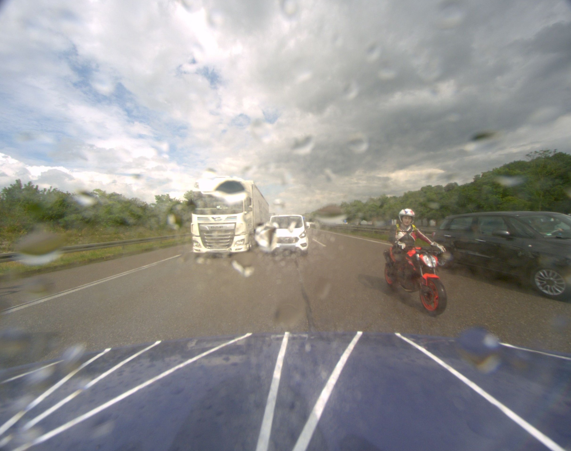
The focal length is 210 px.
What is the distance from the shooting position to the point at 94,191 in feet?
73.6

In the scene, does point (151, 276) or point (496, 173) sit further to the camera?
point (496, 173)

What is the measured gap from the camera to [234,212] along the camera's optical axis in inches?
385

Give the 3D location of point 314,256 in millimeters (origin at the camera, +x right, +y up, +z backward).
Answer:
(1382, -1475, -10262)

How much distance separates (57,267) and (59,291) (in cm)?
452

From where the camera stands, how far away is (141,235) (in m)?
23.8

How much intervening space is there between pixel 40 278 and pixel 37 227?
12200 mm

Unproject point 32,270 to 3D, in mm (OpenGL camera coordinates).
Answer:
(-9794, -1735, -8438)

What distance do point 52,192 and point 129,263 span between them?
1401 centimetres

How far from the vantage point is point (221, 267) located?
8860 mm

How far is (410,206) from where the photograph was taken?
197 feet

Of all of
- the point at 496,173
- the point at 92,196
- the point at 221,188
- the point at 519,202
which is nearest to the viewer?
the point at 221,188

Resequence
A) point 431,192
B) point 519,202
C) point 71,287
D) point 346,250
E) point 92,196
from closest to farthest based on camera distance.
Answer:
point 71,287, point 346,250, point 92,196, point 519,202, point 431,192

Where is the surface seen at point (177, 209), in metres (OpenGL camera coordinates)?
(-18.24, 2.68, -36.38)

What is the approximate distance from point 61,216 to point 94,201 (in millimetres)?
5635

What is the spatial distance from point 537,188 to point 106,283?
52.1 meters

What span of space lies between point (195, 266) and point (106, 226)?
18.8 meters

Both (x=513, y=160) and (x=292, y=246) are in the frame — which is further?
(x=513, y=160)

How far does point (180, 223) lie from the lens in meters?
34.7

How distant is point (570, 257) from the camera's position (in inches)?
138

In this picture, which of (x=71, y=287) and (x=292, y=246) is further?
(x=292, y=246)

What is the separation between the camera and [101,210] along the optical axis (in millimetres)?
21309

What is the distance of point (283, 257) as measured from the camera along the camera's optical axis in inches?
406
